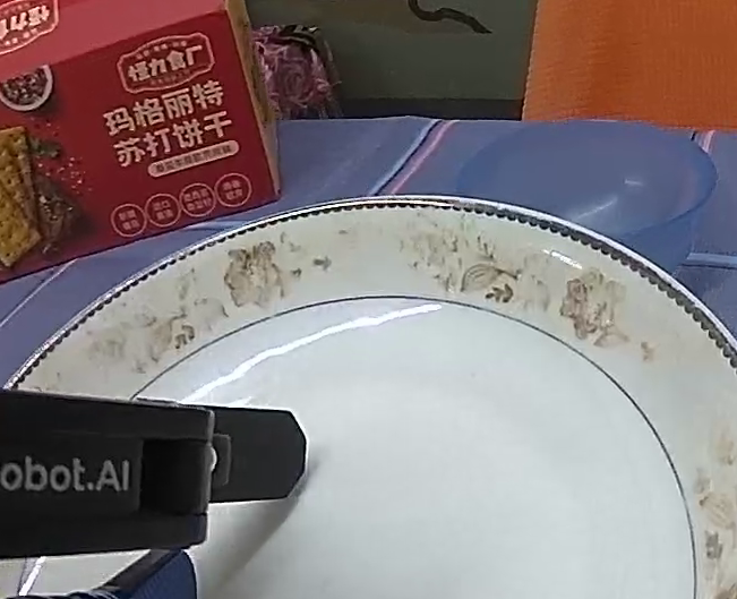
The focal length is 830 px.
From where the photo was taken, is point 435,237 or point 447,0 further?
point 447,0

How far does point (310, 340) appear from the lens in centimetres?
18.1

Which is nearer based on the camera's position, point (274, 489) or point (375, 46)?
point (274, 489)

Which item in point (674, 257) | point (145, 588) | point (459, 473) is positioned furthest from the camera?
point (674, 257)

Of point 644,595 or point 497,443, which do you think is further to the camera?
point 497,443

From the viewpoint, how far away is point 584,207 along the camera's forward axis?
0.342 metres

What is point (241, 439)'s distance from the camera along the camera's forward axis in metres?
0.141

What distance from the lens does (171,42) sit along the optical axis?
39.1 cm

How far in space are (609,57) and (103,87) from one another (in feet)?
1.864

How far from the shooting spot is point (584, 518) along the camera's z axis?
13.6 cm

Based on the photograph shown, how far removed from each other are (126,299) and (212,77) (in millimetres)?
246

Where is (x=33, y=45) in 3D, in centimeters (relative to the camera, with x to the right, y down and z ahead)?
(-17.1, -12.8, 39.0)

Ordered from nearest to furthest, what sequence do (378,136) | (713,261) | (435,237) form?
(435,237), (713,261), (378,136)

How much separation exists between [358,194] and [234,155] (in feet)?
0.219

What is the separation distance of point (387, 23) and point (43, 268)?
121.8 centimetres

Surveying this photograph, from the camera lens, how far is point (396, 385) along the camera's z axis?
16.8 centimetres

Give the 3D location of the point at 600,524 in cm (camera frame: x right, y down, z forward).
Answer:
(3.8, 3.8, 13.4)

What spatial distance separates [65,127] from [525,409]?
12.98 inches

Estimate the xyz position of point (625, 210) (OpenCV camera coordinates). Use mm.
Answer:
(104, -37, 334)

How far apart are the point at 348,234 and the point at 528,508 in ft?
0.237

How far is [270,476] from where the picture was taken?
0.149 metres

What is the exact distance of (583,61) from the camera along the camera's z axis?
81.8 centimetres

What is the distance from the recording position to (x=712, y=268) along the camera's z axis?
0.317 m
